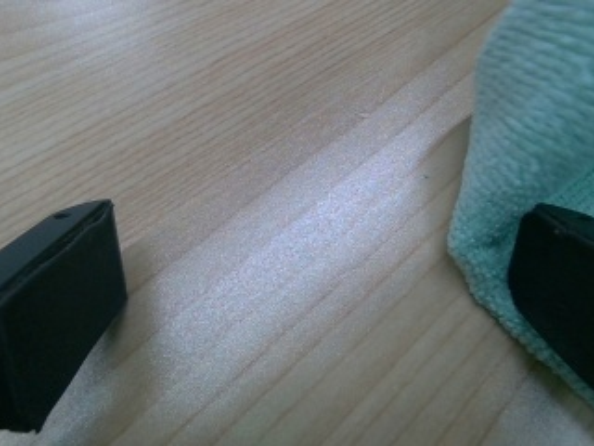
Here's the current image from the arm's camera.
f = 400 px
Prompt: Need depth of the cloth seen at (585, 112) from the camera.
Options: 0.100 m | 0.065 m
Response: 0.065 m

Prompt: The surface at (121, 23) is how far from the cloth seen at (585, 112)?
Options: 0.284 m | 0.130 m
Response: 0.130 m

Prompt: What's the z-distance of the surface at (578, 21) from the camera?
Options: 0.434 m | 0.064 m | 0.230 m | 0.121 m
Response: 0.064 m

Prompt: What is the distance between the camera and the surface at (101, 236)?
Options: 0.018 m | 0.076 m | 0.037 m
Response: 0.076 m

